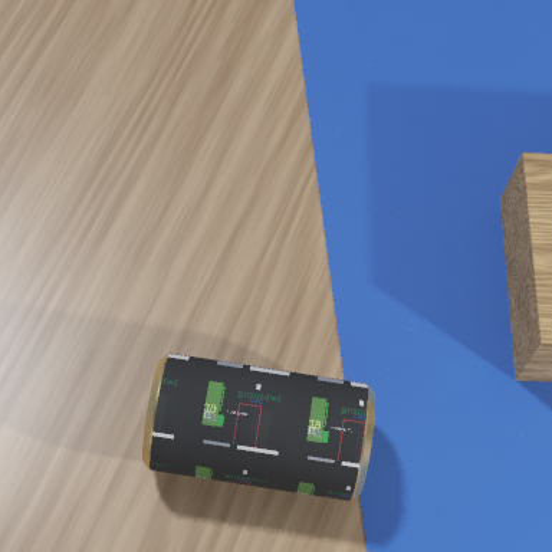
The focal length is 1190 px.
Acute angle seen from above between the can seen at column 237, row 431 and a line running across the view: 8°
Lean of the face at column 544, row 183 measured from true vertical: 90°
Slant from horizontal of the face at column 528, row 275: 88°
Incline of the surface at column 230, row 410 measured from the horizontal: 8°
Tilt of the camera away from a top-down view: 26°
